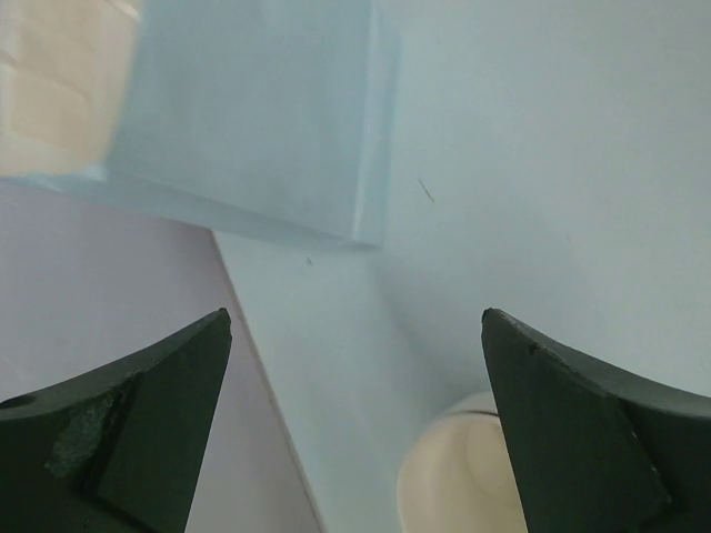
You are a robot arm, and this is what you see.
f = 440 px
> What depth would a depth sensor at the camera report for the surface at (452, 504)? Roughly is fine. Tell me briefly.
The scene depth at the surface at (452, 504) is 10 in.
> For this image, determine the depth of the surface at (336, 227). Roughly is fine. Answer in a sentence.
The image puts the surface at (336, 227) at a depth of 13 in.
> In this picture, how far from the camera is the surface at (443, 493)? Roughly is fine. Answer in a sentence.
The camera is separated from the surface at (443, 493) by 10 in.
